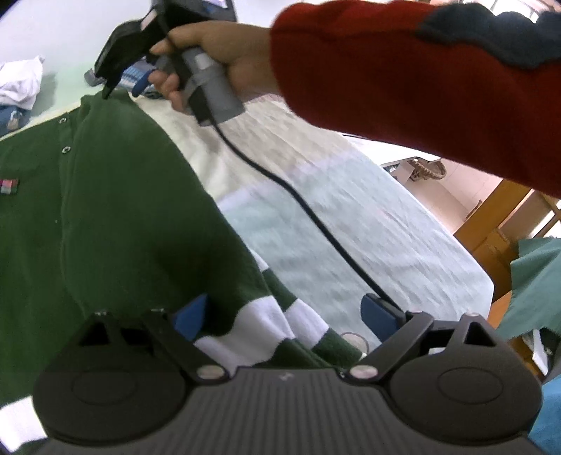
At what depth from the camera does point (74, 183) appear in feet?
0.55

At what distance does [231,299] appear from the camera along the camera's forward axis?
0.14m

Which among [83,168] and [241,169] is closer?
[83,168]

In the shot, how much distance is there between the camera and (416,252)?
0.854 feet

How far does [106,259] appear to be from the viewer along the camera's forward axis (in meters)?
0.14

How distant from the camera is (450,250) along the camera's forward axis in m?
0.29

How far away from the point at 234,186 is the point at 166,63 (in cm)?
13.9

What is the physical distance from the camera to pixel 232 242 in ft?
0.54

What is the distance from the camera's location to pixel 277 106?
1.295 ft

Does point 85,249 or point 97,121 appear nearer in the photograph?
point 85,249

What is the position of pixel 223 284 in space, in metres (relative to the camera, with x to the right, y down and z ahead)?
(-0.039, 0.030, 0.148)

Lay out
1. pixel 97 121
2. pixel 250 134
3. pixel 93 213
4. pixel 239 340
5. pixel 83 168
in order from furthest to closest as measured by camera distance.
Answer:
pixel 250 134 → pixel 97 121 → pixel 83 168 → pixel 93 213 → pixel 239 340

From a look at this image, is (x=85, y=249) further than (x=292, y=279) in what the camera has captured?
No

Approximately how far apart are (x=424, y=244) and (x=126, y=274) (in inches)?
11.48

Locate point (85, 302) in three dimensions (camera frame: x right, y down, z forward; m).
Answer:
(-0.126, 0.043, 0.121)

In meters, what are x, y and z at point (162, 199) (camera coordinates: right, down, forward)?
(-0.091, -0.024, 0.172)

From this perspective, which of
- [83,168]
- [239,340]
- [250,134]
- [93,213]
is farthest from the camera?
[250,134]

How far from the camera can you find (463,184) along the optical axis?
2.15m

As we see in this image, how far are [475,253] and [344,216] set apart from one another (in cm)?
139.9

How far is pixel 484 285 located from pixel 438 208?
2053 mm

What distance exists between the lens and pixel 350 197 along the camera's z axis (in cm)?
28.5

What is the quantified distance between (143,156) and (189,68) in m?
0.08

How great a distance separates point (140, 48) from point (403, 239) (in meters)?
0.34
